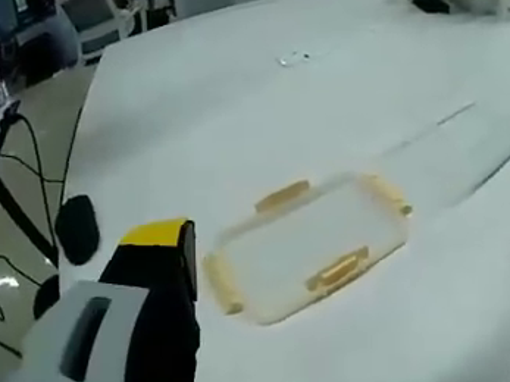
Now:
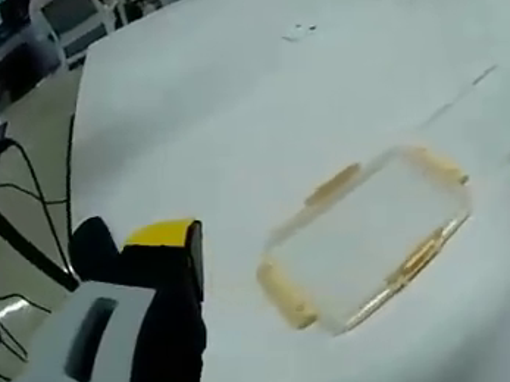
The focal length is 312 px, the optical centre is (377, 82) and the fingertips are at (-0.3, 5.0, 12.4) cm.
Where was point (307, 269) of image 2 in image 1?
[247, 265]
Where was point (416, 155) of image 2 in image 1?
[367, 181]
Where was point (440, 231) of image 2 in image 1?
[365, 250]
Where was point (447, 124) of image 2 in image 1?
[404, 158]
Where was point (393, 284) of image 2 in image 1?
[314, 290]
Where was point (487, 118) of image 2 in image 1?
[447, 155]
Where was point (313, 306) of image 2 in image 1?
[242, 297]
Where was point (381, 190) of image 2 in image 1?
[330, 209]
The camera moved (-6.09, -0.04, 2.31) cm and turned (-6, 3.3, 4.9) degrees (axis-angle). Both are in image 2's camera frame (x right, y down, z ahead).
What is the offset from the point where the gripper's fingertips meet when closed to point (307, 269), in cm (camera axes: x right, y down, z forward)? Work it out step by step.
In image 1: (247, 265)
Lens distortion: too large to triangulate
Depth by eye ≈ 21.7 cm
Right of the camera ≈ -5.7 cm
Down from the camera ≈ 15.2 cm
Offset = (right, down, depth) − fingertips = (-5.7, 15.2, 21.7) − (-0.3, 5.0, 12.4) = (-5.4, 10.2, 9.3) cm
Between the fingers? no
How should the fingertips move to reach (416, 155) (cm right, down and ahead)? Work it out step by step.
In image 1: (367, 181)
Lens distortion: small
Corrected for the turn = (367, 181) rotated by (6, -3.3, -4.9) degrees = (356, 148)
Shift in x = 356 − 416 = -60 px
Pixels from centre = 356 − 377 = -21 px
Depth = (focal length × move right − pixels from centre × move ahead) / shift = (312 × (-6.09) − (-21) × 2.31) / (-60) = (-1900.08 − (-48.51)) / (-60) = -1851.57 / (-60) = 30.9 cm
Right of the camera ≈ 4.0 cm
Down from the camera ≈ 7.3 cm
Offset = (right, down, depth) − fingertips = (4.0, 7.3, 30.9) − (-0.3, 5.0, 12.4) = (4.3, 2.3, 18.5) cm
Between the fingers? no
